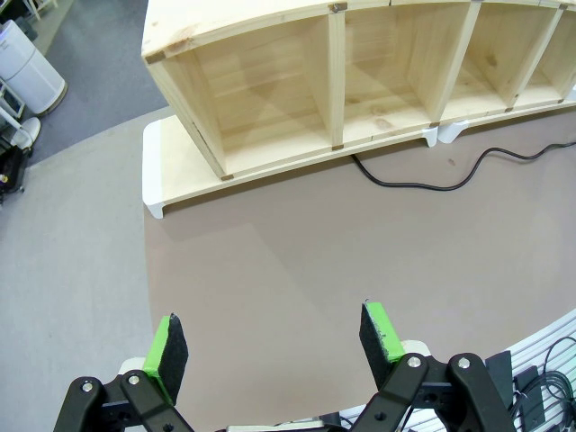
Query: In terms of distance from the camera, by what margin does the spot at pixel (110,96) exceed the spot at pixel (258,300) in meters? Round it. Reply in plain English.
Result: About 0.77 metres further away.
Query: Tell me: the spot at pixel (32,277) or the spot at pixel (243,142), which is nearer the camera? Reply in plain English.
Result: Going with the spot at pixel (243,142).
Query: Could you check which is nearer to the camera, the spot at pixel (37,78) or the spot at pixel (420,226)? Reply in plain English.
Result: Pretty sure it's the spot at pixel (420,226).
Query: Depth reading at the spot at pixel (535,132) in meters? Round it. Reply in plain English.
Result: The depth is 0.56 metres.
Query: How much distance lies between the spot at pixel (420,226) and the spot at pixel (535,132), point to point in meters? Round it. Reply in plain English.
Result: 0.39 metres or so.
